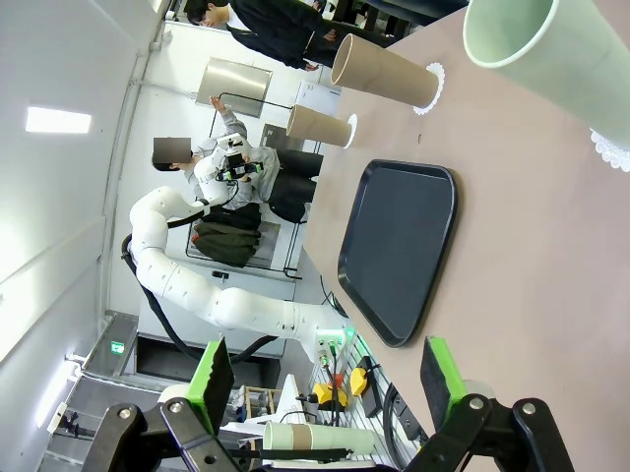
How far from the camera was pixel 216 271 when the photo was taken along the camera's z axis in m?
4.414

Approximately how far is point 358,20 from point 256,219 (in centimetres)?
251.2

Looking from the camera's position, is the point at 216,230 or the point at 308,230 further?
the point at 216,230

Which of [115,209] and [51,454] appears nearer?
[51,454]

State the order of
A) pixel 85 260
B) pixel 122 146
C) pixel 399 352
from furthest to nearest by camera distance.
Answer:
pixel 122 146
pixel 85 260
pixel 399 352

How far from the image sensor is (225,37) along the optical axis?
370.3 cm

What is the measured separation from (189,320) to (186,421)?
468.5 cm

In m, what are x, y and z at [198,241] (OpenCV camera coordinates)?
(-1.430, -0.054, 4.148)

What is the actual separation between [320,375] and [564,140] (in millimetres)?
910

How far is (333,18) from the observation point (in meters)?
2.505

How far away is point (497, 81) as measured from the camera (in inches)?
14.76

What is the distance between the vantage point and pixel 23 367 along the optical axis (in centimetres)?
218.8

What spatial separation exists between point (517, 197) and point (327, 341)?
2.506 feet

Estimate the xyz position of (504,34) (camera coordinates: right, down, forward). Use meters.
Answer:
(0.128, -0.145, 0.192)

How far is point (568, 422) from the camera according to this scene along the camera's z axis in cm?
21.3

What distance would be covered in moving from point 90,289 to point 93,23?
113.07 inches

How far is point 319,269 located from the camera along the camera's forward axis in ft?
3.077

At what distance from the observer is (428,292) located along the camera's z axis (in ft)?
1.439

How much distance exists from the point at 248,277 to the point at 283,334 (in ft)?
11.822

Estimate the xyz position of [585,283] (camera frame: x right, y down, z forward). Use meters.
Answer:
(0.219, 0.031, 0.235)

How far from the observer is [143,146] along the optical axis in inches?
149.17

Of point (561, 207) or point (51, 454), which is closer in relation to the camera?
point (561, 207)

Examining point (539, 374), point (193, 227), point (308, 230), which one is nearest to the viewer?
point (539, 374)
